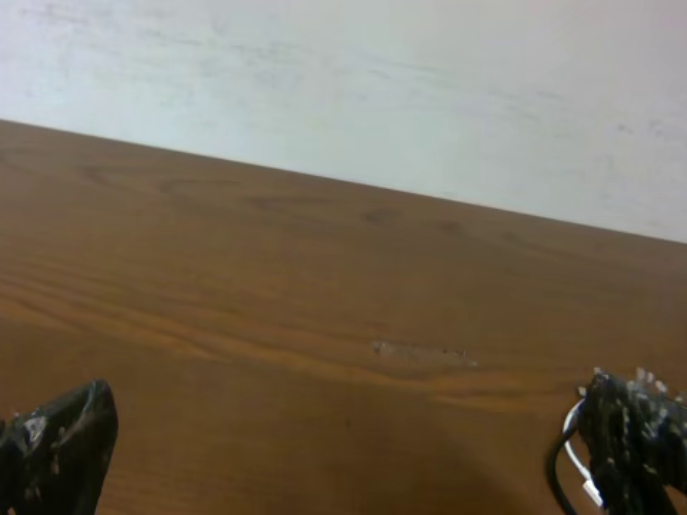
Of pixel (126,309) and pixel (614,459), which has the smaller depth?
Answer:
pixel (614,459)
Of pixel (525,482) and pixel (25,112), which has the smaller depth?
Answer:
pixel (525,482)
Of pixel (232,487) and pixel (255,391), which has the smaller depth?
Answer:
pixel (232,487)
How far apart, point to point, are pixel (385,189) and pixel (126,309) (inches)? Number only.
Answer:
14.5
depth of pixel (385,189)
I need it in inches. Number only.
Answer:
24.2
